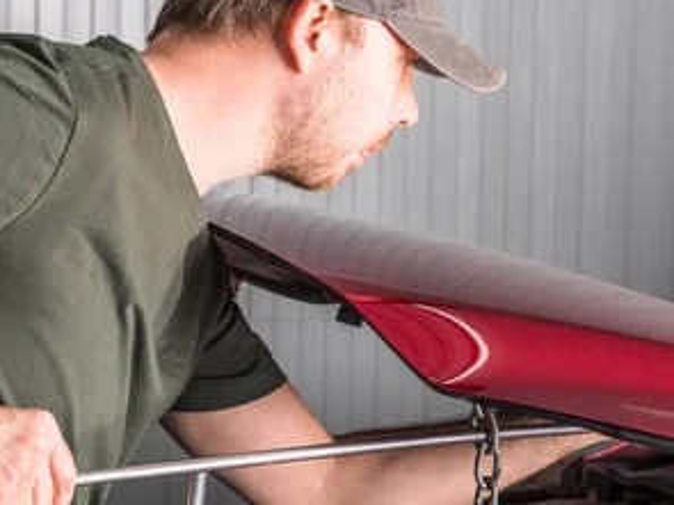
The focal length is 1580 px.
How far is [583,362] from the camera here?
1753 millimetres

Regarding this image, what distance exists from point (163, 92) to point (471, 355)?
462mm

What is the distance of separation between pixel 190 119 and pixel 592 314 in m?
0.51

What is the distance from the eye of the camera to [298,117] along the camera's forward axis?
1.84 meters

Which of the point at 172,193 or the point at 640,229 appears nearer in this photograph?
the point at 172,193

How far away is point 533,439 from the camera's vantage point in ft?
6.73

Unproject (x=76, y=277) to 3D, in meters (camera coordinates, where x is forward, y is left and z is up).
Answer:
(1.67, 0.28, -0.03)

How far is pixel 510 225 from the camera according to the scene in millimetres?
5007

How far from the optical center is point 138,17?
450 cm

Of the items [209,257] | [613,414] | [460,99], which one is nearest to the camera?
[613,414]

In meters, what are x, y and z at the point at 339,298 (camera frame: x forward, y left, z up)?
(1.90, 0.00, -0.05)

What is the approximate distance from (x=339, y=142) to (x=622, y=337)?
397 mm

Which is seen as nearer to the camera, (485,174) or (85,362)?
(85,362)

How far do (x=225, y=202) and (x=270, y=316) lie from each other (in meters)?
2.58

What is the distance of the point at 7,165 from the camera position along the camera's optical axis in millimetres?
1573

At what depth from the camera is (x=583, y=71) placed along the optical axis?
16.5ft

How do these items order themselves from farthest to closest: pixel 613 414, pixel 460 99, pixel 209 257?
pixel 460 99 > pixel 209 257 > pixel 613 414

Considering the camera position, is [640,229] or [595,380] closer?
[595,380]

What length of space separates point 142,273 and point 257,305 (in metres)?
2.97

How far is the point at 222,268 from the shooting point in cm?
201

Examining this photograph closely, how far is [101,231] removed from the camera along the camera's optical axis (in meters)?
1.68

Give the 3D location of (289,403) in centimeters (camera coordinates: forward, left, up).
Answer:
(216, 7, -21)

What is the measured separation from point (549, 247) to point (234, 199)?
2.98 metres
